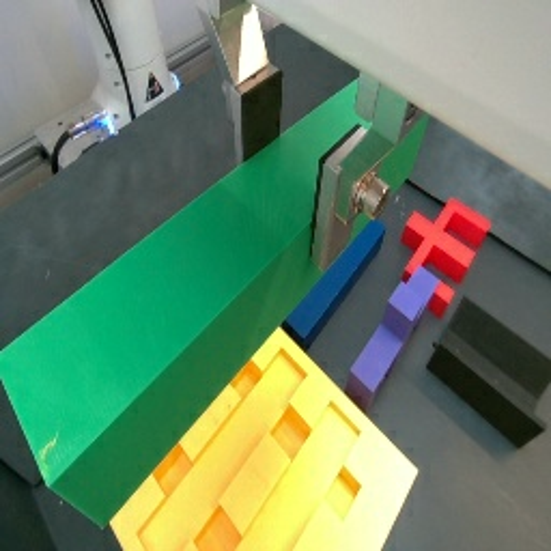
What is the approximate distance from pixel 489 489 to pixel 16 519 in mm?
495

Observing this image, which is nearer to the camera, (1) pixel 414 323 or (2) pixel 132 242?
(1) pixel 414 323

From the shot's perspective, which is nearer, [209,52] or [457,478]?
[457,478]

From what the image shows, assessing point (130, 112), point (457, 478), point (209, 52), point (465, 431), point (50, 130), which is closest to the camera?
point (457, 478)

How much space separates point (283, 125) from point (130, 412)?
51.7 cm

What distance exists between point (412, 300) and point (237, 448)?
0.739 ft

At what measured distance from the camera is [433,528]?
354mm

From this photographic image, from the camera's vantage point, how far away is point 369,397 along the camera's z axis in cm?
36.8

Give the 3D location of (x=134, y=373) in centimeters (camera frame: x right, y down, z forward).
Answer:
(-4.2, 2.3, 10.6)

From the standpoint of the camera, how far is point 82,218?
1.328 ft

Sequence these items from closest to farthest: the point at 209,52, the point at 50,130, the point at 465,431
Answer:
the point at 465,431 < the point at 50,130 < the point at 209,52

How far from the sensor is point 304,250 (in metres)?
0.15

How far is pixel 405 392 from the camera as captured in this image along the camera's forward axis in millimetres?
426

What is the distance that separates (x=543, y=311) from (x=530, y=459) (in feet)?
0.59

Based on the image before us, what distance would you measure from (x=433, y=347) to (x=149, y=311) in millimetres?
432

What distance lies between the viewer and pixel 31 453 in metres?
0.37

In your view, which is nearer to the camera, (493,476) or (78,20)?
(493,476)

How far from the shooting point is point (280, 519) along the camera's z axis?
1.058ft

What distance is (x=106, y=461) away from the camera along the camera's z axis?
10.4 centimetres

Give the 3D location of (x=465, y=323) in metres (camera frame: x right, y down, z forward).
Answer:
(0.265, 0.046, 0.450)

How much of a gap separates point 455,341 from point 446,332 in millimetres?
13

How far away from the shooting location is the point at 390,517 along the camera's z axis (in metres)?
0.31

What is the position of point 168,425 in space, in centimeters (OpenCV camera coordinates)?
(-3.7, 4.0, 12.3)
